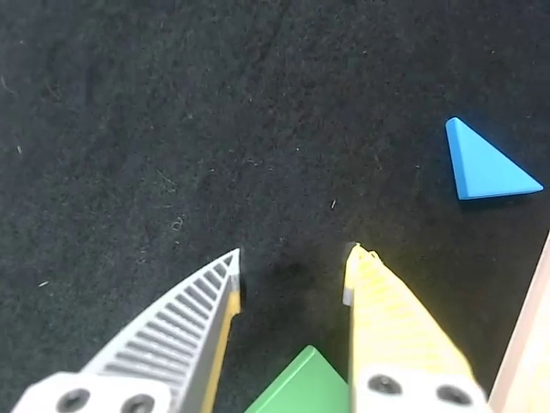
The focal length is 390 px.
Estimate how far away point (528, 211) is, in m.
0.169
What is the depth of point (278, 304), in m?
0.155
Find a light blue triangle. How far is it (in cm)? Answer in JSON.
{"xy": [481, 166], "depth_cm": 16.1}
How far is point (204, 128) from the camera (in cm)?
16.1
